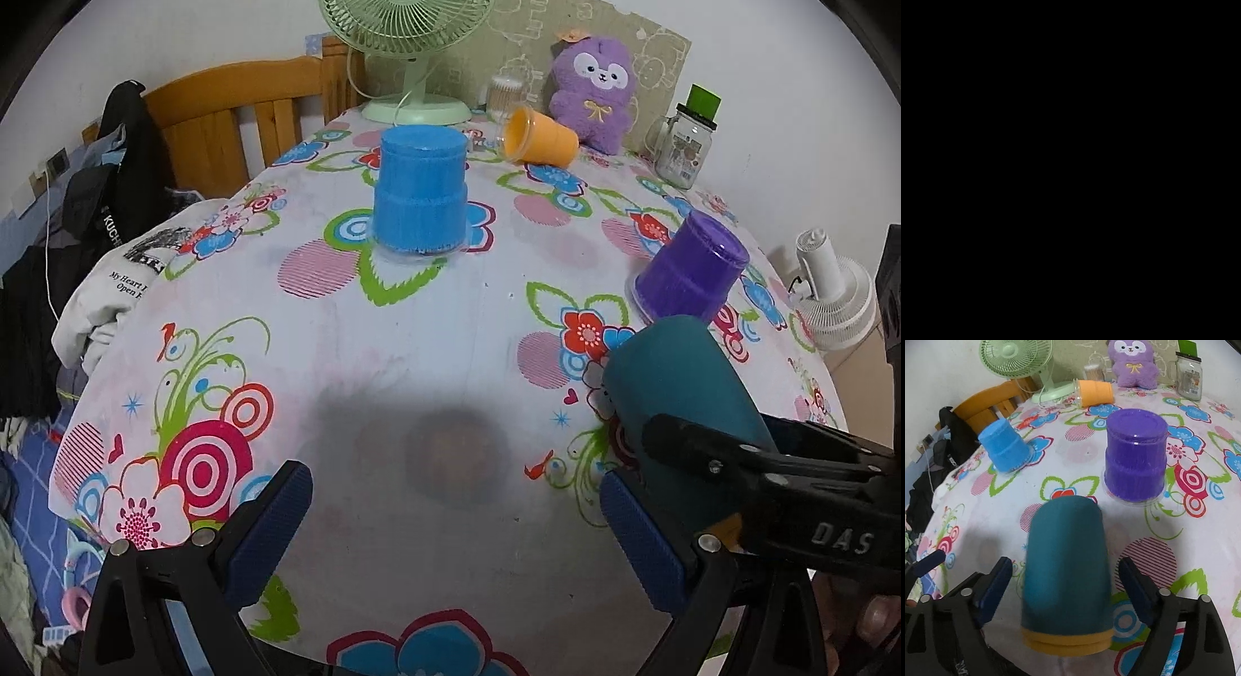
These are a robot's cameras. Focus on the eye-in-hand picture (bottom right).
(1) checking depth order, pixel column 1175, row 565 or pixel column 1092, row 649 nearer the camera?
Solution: pixel column 1092, row 649
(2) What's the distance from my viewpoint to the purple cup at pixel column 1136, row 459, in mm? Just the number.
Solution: 116
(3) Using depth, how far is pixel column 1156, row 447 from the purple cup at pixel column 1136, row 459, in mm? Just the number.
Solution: 20
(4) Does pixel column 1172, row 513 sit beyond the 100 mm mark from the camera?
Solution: yes
